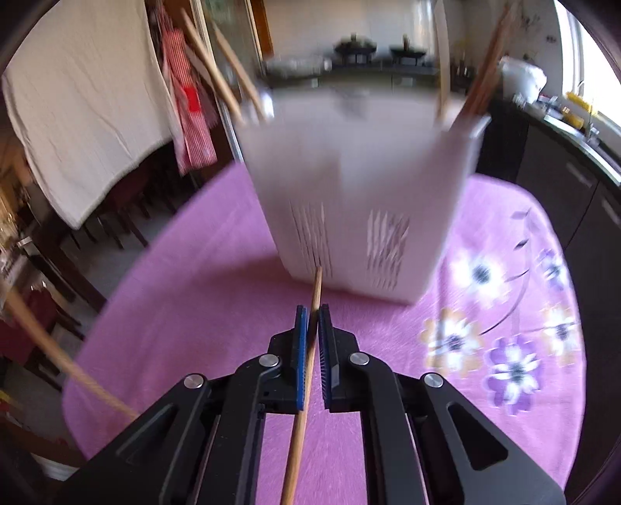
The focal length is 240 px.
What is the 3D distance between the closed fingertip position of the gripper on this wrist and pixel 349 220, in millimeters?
67

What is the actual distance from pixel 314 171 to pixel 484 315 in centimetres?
19.4

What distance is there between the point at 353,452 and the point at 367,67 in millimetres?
1842

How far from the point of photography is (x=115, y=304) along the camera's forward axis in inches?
9.86

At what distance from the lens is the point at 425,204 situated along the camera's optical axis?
11.7cm

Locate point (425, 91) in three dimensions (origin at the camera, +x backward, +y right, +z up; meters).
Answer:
(-1.188, 0.789, 1.114)

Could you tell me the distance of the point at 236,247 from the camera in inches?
11.13

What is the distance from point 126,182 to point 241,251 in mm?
1632

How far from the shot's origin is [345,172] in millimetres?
123

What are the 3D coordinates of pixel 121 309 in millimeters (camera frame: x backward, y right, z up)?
(-243, -251, -70)

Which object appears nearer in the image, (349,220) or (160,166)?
(349,220)

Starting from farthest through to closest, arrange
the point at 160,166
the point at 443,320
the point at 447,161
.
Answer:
the point at 160,166 > the point at 443,320 > the point at 447,161

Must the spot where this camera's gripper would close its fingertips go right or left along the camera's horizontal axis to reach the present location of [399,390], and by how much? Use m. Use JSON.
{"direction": "right", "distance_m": 0.029}

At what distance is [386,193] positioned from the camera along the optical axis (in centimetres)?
12.2

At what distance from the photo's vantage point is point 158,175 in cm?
162.6

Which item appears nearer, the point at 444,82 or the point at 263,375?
the point at 263,375

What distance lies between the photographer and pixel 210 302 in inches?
9.16

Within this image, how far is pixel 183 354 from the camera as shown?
195 millimetres

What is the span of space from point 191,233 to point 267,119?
0.26 m

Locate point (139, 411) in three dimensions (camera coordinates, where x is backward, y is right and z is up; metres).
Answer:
(-0.152, -0.165, -0.151)

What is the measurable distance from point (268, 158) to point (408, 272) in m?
0.12

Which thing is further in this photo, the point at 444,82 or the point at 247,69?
the point at 247,69

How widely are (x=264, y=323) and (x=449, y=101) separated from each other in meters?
0.23

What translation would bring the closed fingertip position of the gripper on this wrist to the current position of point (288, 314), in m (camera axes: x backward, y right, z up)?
(-0.081, -0.019, -0.016)

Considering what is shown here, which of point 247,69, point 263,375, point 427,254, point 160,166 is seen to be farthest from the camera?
point 160,166

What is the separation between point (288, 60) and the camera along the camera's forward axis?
49.16 inches

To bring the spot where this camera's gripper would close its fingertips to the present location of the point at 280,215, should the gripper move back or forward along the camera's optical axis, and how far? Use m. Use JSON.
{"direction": "forward", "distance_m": 0.043}
